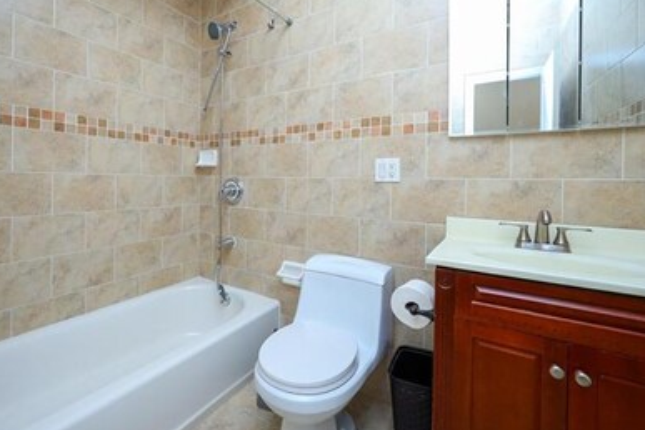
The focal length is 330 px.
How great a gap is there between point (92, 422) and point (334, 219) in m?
1.28

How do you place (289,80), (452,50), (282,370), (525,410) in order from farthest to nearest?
(289,80)
(452,50)
(282,370)
(525,410)

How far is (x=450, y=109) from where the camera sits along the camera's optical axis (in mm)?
1478

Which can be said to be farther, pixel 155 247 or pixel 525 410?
pixel 155 247

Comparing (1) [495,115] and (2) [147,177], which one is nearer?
(1) [495,115]

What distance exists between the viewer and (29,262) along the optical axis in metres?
1.42

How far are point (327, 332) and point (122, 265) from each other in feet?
4.07

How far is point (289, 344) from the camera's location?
1392mm

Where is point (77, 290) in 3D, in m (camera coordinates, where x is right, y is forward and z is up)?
(-1.30, 1.63, -0.38)

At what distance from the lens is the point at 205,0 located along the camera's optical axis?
205 cm

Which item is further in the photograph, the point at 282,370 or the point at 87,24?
the point at 87,24

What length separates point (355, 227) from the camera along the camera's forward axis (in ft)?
5.76

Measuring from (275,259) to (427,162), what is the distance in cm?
102

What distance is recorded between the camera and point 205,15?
2076 mm

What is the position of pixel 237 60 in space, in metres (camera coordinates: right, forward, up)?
(-0.57, 2.00, 1.02)

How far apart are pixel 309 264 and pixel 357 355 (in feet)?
1.50

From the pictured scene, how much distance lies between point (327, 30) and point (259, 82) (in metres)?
0.51

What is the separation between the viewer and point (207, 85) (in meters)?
2.15

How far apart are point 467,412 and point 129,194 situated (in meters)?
1.85

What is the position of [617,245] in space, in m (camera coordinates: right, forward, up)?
(1.01, 1.31, -0.09)

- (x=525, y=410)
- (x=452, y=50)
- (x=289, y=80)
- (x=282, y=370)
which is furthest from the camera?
(x=289, y=80)

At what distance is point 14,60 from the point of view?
1.26m

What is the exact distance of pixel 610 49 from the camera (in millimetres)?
1275
